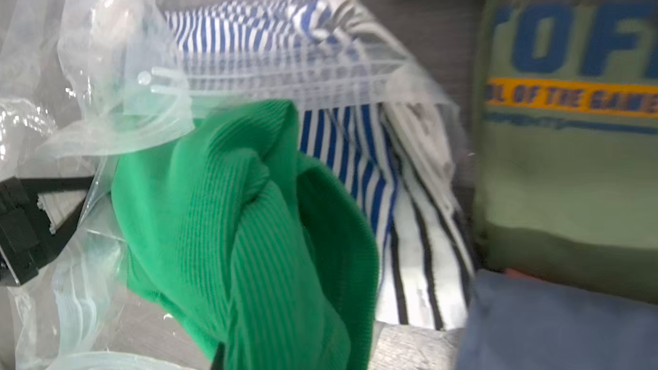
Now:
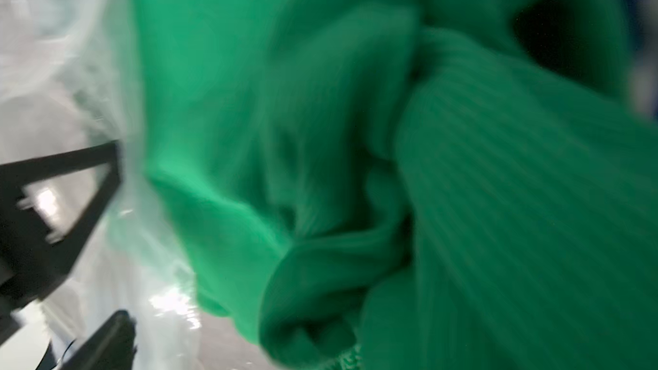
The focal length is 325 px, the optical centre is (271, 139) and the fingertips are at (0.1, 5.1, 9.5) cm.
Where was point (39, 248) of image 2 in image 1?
[47, 234]
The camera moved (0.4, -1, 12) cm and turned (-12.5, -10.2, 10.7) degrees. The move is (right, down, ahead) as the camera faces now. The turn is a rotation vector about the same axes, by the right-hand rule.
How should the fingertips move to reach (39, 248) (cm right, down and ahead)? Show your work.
In image 1: (47, 234)
Lens distortion: small
Corrected for the turn = (47, 234) rotated by (12.5, 10.2, -10.7) degrees = (143, 185)
Disparity in x = 143 - 39 = 104 px
Pixels from centre = 143 - 271 = -128 px
Depth = (focal length * move right - pixels from centre * move ahead) / disparity = (325 * 0.4 - (-128) * 12) / 104 = (130 - (-1536)) / 104 = 1666 / 104 = 16.0 cm
Right of the camera ~ -11.4 cm
Down from the camera ~ 5.1 cm
Offset = (right, down, depth) - fingertips = (-11.4, 5.1, 16.0) - (0.1, 5.1, 9.5) = (-11.5, 0.0, 6.5) cm
If I closed now, would that point be between the fingertips? no
